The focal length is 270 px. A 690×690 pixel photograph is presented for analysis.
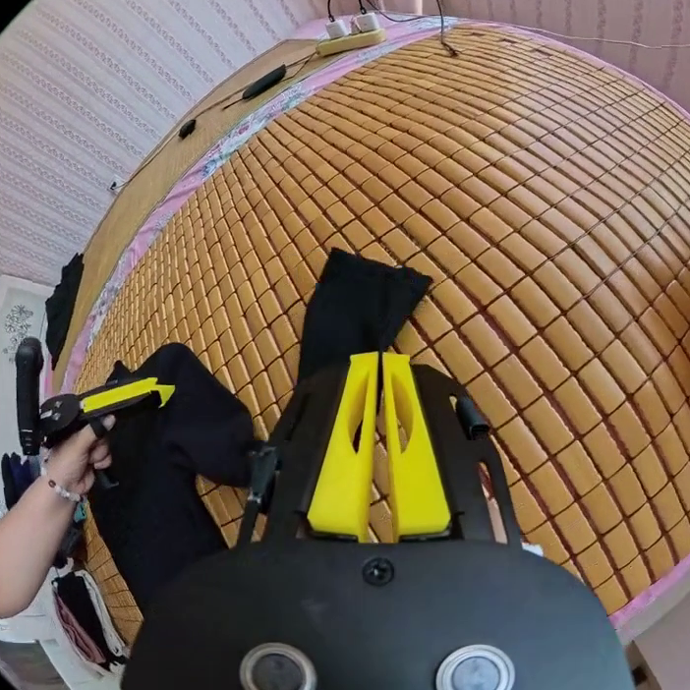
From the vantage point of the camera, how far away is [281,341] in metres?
0.316

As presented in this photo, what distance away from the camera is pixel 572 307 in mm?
191

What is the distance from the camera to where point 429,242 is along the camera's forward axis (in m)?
0.265

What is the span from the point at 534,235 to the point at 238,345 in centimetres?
36.5

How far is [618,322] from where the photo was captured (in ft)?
0.548

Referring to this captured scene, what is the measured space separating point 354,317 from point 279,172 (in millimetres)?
319

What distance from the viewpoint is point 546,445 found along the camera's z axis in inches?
6.90

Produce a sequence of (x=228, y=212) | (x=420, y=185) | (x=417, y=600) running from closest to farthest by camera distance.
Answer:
(x=417, y=600) < (x=420, y=185) < (x=228, y=212)

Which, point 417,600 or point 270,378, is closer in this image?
point 417,600

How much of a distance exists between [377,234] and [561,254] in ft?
0.640

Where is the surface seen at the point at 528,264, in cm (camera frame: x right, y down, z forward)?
(17.0, -7.7, 21.6)

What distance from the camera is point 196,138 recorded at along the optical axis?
757mm

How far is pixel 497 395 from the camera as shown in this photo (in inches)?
8.03

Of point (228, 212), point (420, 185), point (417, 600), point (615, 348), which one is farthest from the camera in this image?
point (228, 212)

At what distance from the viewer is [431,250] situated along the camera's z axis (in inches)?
10.30

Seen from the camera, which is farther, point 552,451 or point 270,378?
point 270,378

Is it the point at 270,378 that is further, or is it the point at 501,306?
the point at 270,378

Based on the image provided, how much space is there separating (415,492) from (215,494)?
37.2 centimetres

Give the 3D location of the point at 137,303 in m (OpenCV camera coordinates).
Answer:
(-0.501, -0.101, 0.559)

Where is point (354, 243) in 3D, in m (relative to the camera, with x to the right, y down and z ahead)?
(0.009, -0.116, 0.303)

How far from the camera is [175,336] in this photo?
0.429 meters

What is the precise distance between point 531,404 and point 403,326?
135 mm

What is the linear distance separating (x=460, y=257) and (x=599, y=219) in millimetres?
164
